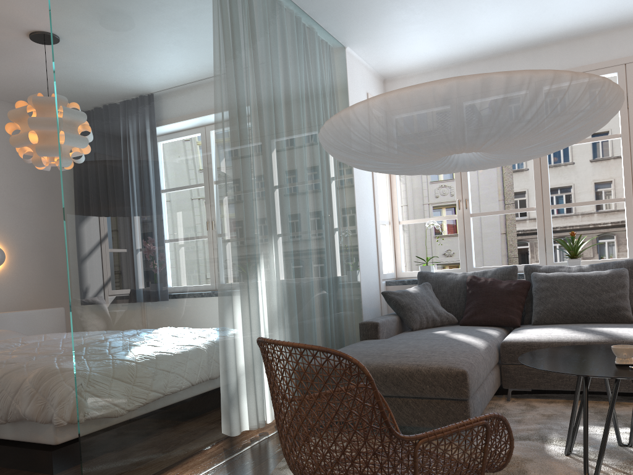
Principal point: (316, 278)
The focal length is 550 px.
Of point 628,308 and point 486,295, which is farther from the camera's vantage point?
point 486,295

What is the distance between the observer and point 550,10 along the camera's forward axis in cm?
412

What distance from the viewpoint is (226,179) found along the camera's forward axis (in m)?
2.93

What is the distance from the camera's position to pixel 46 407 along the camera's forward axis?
8.81 ft

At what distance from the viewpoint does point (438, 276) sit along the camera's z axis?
462cm

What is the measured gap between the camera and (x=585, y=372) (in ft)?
6.90

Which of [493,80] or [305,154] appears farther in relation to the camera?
[305,154]

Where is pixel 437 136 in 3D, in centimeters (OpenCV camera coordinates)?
(53, -61, 237)

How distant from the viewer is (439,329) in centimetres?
412

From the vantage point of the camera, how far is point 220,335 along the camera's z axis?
2.80m

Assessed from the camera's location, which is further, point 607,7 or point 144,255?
point 607,7

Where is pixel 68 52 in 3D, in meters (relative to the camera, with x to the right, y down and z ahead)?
(-0.93, -0.85, 2.06)

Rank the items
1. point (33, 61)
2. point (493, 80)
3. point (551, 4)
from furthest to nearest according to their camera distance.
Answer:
point (33, 61) → point (551, 4) → point (493, 80)

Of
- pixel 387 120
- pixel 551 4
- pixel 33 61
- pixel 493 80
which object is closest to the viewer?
pixel 493 80

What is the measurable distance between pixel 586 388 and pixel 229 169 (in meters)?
2.03

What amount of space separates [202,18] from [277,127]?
32.4 inches

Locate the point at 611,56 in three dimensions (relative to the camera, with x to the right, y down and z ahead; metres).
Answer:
(2.45, -1.84, 4.53)

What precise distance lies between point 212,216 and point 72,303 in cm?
96

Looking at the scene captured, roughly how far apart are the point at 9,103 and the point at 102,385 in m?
4.46

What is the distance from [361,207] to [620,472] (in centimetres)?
293

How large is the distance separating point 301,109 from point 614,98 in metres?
2.03

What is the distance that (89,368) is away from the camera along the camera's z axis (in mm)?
2062

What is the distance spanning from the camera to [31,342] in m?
3.85
